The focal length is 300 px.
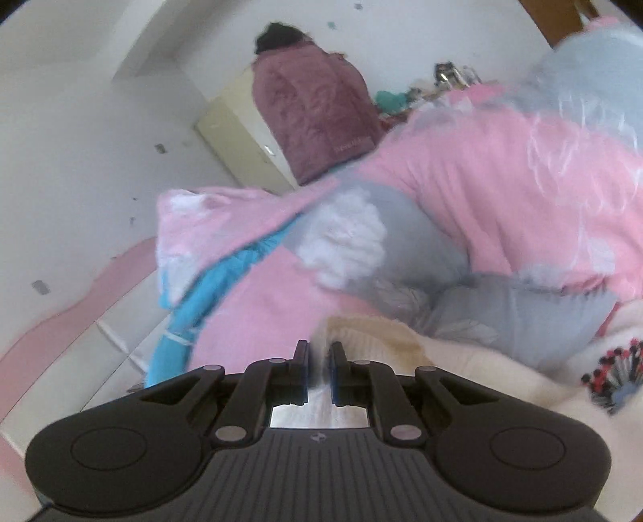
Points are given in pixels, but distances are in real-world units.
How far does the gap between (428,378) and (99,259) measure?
142.0 cm

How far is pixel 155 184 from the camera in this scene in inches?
58.21

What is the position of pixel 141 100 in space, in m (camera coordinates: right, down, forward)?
(-1.251, -1.234, 1.587)

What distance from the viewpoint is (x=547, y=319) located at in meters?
0.209

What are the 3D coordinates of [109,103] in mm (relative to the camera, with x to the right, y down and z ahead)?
(-1364, -1119, 1358)

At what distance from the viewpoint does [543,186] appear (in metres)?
0.192

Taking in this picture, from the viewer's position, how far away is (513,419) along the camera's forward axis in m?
0.058

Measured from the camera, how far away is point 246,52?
1.839 metres

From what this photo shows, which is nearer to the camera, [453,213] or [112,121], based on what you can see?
[453,213]

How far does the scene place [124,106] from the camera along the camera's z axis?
1.461 m

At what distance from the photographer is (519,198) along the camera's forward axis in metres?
0.216

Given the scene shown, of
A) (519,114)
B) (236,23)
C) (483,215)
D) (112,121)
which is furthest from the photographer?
(236,23)

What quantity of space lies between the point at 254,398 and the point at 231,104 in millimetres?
2175

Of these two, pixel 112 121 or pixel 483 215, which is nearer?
pixel 483 215

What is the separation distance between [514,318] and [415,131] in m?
0.232

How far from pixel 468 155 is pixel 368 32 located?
2064mm

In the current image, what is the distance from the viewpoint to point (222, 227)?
0.469m

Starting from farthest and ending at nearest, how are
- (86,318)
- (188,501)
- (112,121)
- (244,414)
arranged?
(112,121) → (86,318) → (244,414) → (188,501)

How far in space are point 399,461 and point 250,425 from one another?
0.108 ft

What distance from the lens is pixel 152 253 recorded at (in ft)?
4.039

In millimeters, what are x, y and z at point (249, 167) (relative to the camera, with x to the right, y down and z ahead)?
(-498, -778, 2022)

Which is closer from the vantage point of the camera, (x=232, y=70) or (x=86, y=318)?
(x=86, y=318)

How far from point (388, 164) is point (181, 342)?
1.317ft
